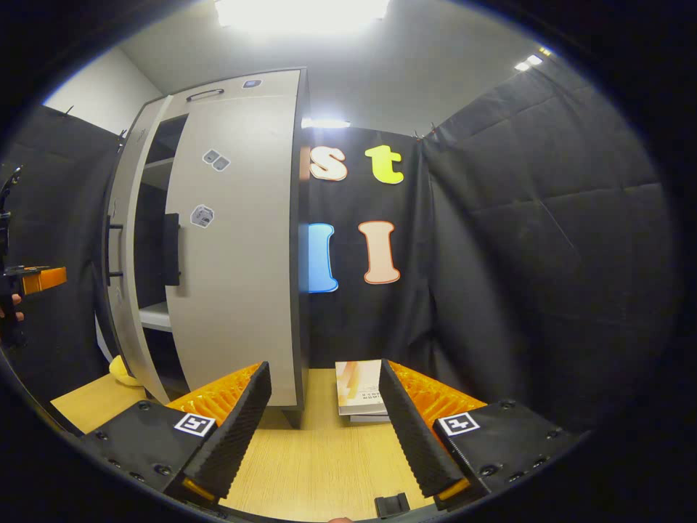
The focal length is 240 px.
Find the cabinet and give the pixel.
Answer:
(237, 83)

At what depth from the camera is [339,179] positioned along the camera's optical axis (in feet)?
3.46

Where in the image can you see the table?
[309, 465]

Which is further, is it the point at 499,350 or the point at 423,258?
the point at 423,258

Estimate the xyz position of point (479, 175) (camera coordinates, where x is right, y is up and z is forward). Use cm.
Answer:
(54.4, 39.5, 77.9)

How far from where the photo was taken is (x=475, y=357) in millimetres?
757

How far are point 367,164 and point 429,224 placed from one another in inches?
18.74

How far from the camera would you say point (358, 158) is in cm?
110.3

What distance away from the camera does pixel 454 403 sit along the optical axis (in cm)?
8.6

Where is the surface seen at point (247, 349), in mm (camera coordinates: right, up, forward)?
(-201, -205, 409)

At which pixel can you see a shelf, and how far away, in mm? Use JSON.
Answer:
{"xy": [155, 315], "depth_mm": 478}

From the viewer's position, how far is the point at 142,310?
489mm

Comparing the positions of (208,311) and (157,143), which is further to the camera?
(157,143)

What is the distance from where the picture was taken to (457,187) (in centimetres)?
93.3

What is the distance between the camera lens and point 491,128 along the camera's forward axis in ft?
2.12

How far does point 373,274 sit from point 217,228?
772mm

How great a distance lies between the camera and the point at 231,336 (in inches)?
15.77

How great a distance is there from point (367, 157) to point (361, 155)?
37mm

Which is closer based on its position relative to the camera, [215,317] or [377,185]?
[215,317]

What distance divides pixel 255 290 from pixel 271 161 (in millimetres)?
290
